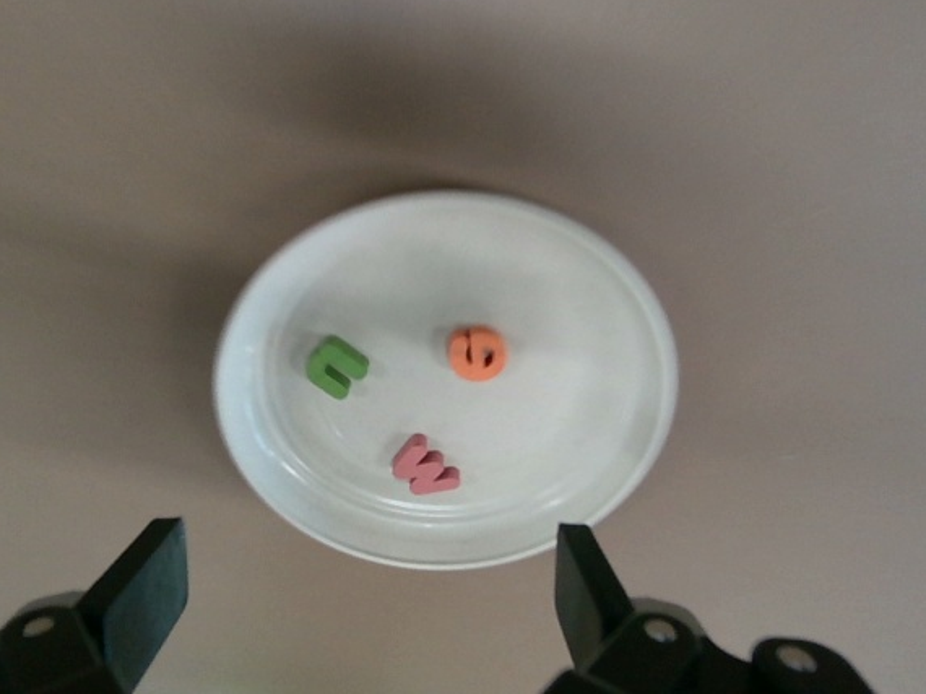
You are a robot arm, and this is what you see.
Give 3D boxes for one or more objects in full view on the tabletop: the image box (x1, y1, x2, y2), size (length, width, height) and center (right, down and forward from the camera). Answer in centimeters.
1. white plate: [214, 192, 677, 569]; [19.5, 19.0, 2.3]; [-1.0, 2.1, 28.9] cm

